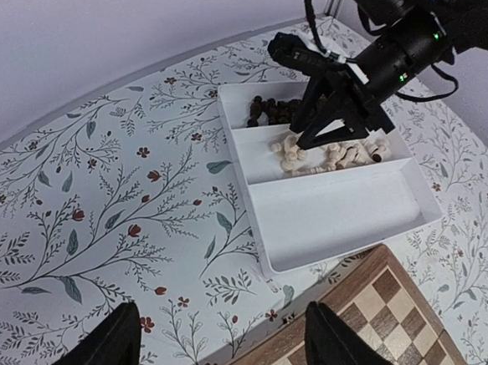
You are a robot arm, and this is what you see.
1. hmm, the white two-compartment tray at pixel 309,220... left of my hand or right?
right
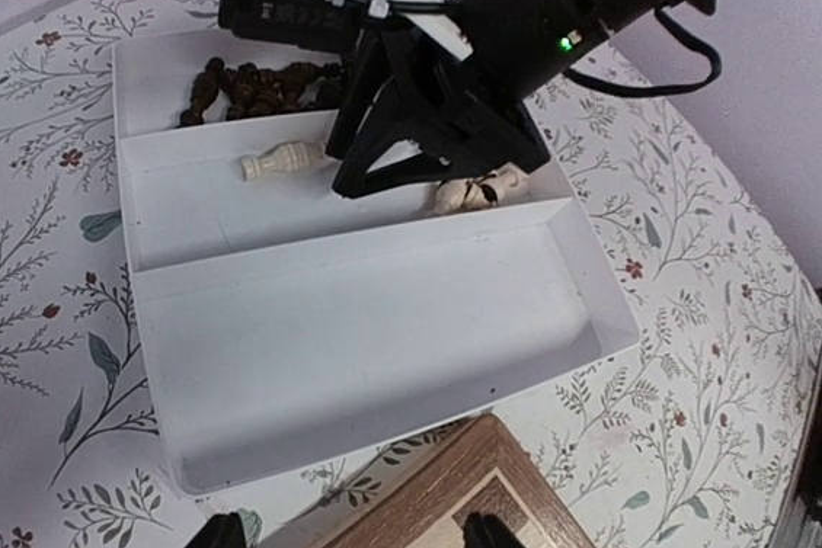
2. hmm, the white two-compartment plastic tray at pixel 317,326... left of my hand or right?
left
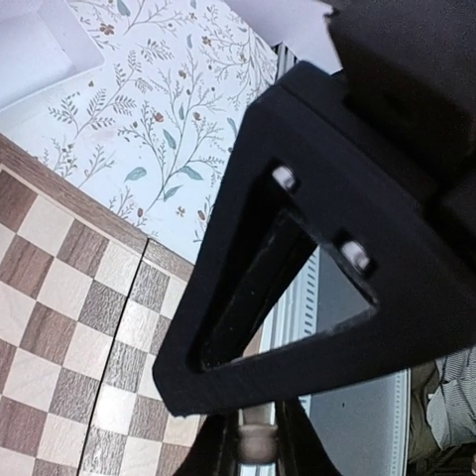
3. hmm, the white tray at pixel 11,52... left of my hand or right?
left
